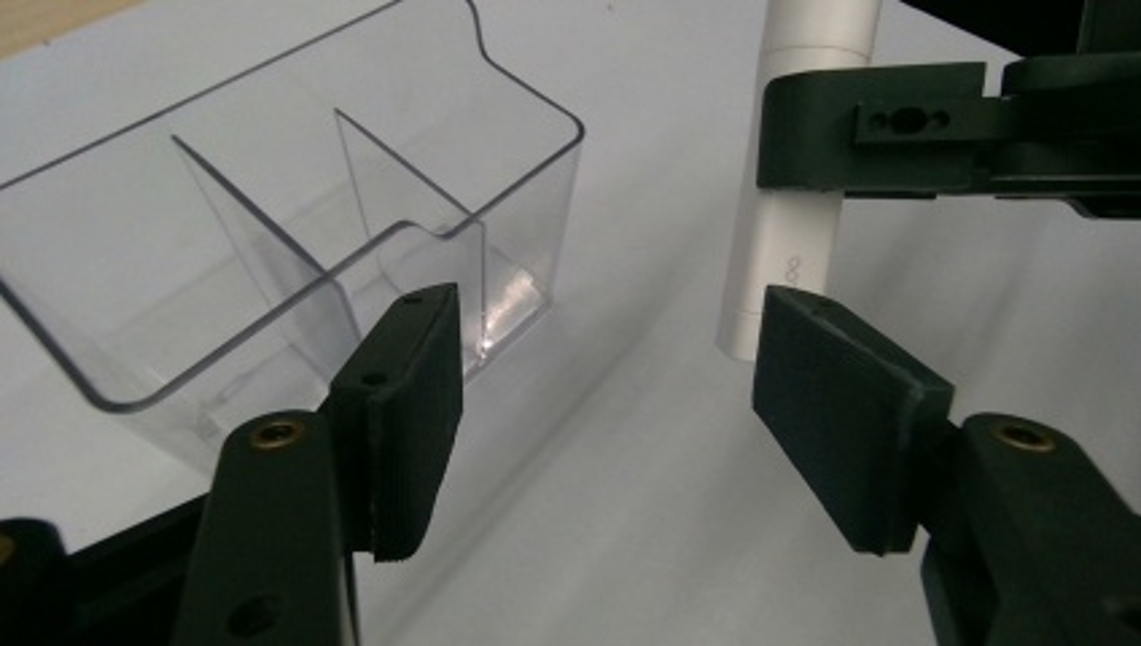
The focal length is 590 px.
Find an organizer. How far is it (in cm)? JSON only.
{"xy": [353, 178], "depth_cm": 18.6}
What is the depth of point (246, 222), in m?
0.13
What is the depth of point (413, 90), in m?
0.18
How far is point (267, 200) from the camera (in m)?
0.16
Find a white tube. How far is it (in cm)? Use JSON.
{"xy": [819, 30], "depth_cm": 12.2}
